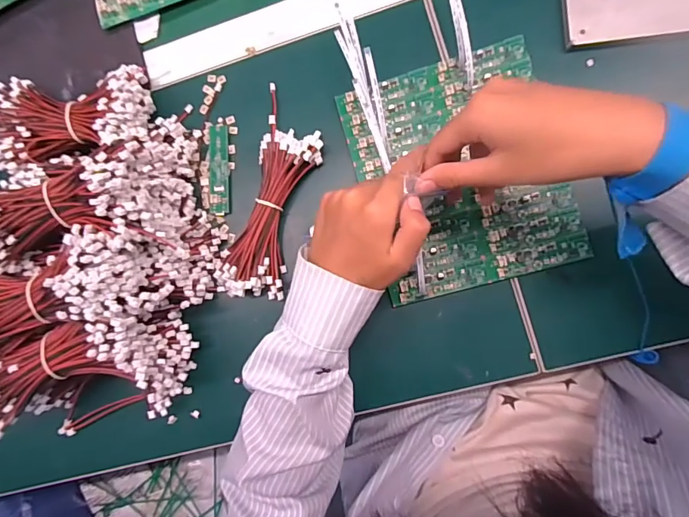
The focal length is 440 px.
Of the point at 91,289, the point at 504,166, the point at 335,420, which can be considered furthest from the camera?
the point at 335,420

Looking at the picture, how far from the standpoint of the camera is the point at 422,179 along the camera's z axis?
0.29 meters

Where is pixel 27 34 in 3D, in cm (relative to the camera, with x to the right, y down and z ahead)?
(-33.3, -23.5, 42.7)

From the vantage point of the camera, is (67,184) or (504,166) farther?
(67,184)

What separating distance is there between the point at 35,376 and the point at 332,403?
0.25 metres

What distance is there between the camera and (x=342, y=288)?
0.31 metres

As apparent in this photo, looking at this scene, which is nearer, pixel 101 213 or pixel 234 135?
pixel 101 213

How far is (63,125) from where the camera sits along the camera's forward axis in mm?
388

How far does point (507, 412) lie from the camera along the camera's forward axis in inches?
19.33

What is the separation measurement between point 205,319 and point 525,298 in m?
0.29

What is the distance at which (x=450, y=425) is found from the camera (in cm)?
46.5

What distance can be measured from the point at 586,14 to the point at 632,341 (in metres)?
0.27

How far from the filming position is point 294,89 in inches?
15.96

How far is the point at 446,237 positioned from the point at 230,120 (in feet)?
0.75

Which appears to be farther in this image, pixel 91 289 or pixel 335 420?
pixel 335 420

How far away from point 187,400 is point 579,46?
1.526 feet

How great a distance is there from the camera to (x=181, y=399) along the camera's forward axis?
1.306 ft

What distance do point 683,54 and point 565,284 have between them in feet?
0.70

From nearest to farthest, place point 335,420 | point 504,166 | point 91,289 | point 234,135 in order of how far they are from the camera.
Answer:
1. point 504,166
2. point 91,289
3. point 335,420
4. point 234,135

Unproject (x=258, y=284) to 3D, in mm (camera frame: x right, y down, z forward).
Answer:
(-77, 23, 381)

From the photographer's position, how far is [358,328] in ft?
1.06

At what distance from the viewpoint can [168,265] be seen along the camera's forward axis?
366 mm

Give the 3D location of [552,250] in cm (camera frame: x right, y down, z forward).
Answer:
(17.2, -0.7, 38.0)
